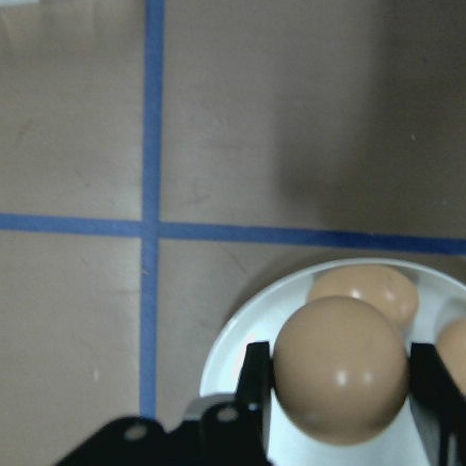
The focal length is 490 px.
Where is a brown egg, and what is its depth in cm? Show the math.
Position in the image: (339, 358)
Edge pixels: (340, 296), (340, 444)
Apparent span = 444 − 296 = 148 px
Real span ≈ 4.0 cm
Distance = focal length × real span / apparent span = 490 × 4.0 / 148 = 13.2 cm
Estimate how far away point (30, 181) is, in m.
0.269
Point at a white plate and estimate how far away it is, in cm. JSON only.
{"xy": [446, 301], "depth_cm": 27.2}
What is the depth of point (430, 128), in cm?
26.2
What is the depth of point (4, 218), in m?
0.274
